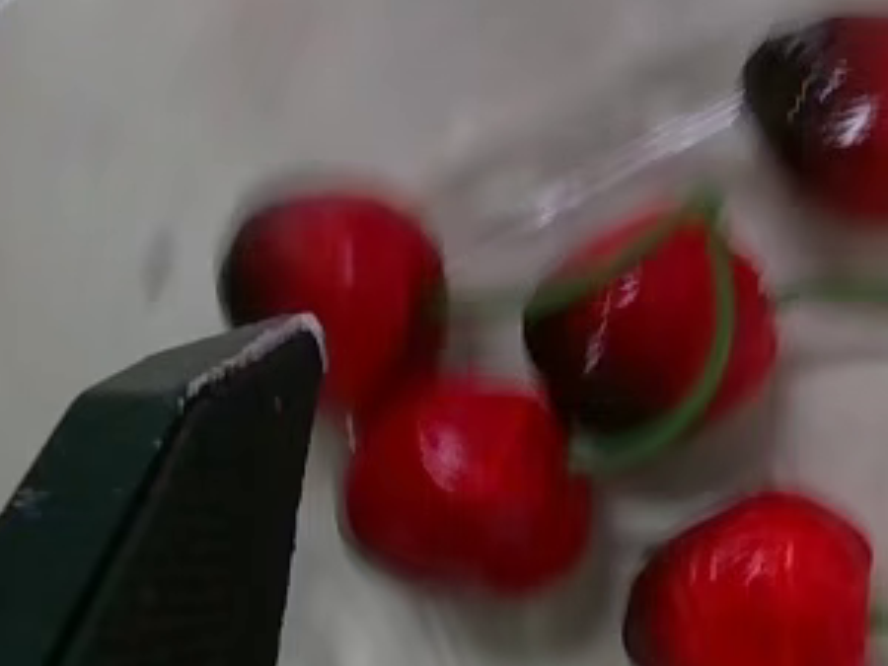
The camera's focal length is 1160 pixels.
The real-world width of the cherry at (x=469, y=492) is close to 3 cm.
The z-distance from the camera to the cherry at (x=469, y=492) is 14 cm.
